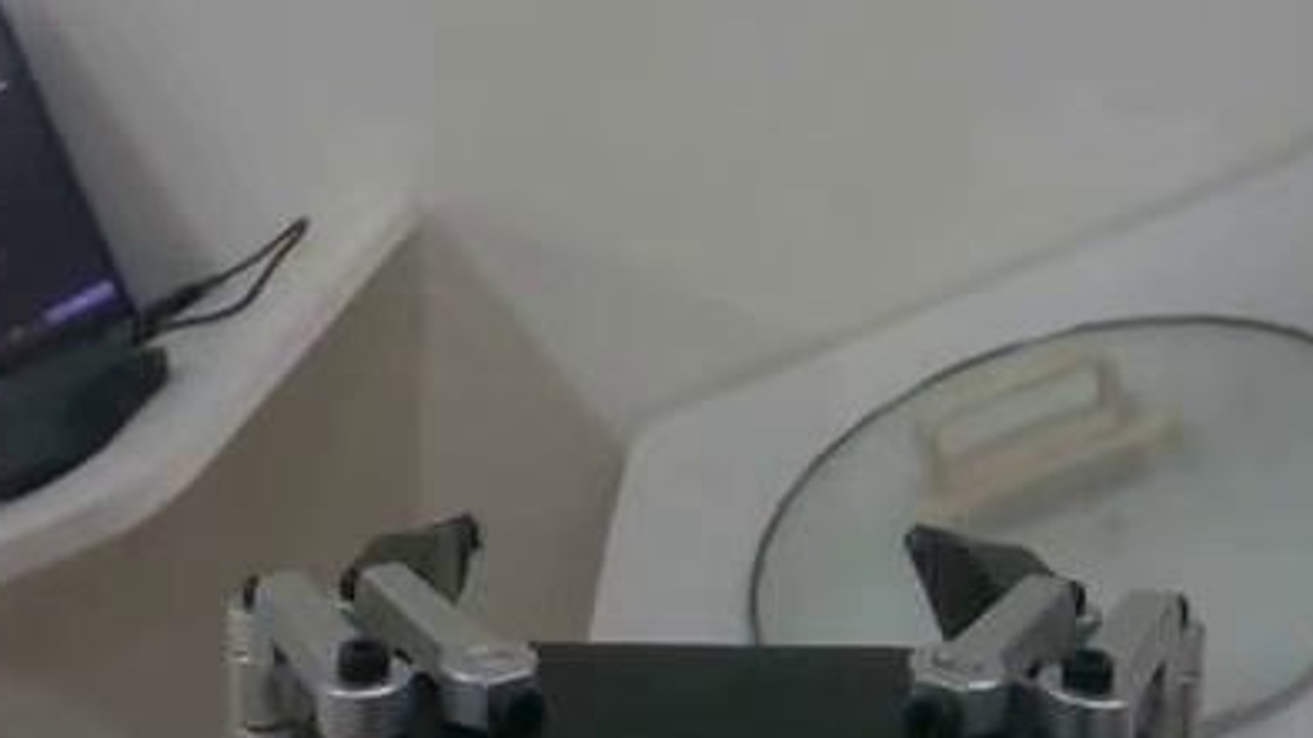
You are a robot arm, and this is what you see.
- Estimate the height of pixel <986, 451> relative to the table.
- 3.9 cm
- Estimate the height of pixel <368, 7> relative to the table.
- 31.1 cm
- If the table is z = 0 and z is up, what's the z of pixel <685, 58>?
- 20.3 cm
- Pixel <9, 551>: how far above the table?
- 19.5 cm
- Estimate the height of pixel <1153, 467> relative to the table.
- 0.0 cm
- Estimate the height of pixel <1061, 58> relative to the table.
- 11.0 cm
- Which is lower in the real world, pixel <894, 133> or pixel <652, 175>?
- Pixel <894, 133>
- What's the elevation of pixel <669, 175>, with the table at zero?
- 14.2 cm
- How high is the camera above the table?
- 30.2 cm
